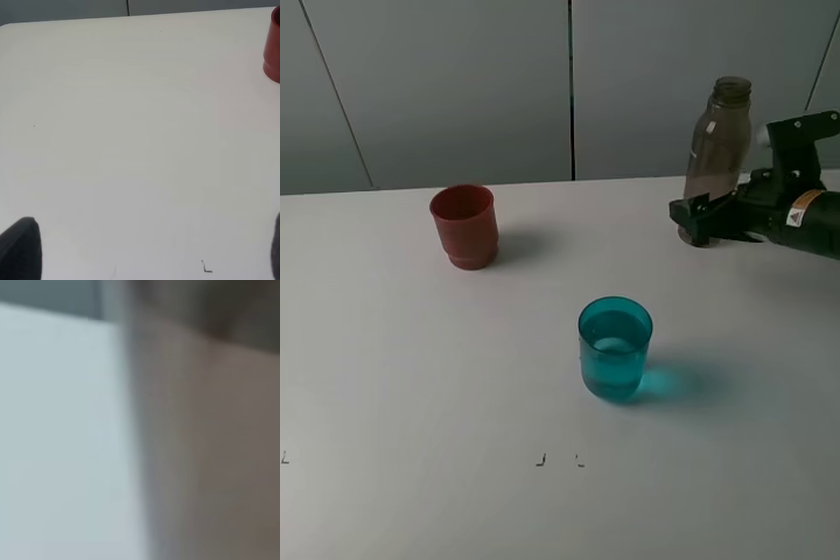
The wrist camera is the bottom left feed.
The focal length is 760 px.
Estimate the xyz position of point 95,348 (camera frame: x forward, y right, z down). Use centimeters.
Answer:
(31.5, -1.8, -2.9)

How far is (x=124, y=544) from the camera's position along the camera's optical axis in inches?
9.76

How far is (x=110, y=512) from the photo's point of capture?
256mm

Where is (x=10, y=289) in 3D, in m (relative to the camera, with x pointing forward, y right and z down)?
(0.504, -0.085, -0.086)

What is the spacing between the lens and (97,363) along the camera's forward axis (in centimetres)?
30.8

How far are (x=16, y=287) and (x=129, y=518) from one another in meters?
0.281

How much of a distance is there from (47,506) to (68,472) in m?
0.016

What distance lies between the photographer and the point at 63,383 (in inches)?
11.76

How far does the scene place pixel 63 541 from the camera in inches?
9.74

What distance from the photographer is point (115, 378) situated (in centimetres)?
30.2

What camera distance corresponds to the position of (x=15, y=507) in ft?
0.842

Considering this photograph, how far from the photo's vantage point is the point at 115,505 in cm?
25.8

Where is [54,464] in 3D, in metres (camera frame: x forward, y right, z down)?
(0.270, -0.030, 0.016)

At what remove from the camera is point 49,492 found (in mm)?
261
